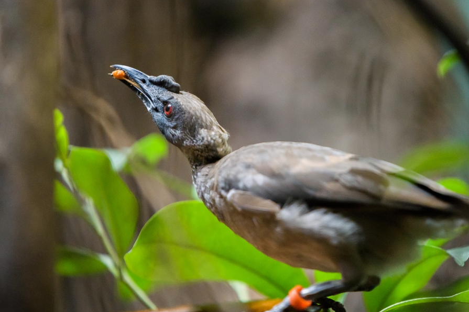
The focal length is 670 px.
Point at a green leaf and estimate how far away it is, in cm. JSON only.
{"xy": [204, 252], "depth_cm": 45.5}
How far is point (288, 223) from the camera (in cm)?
38.6
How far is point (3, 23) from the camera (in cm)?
40.5
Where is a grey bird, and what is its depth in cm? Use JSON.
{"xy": [311, 197], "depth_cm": 38.8}
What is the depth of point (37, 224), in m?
0.38
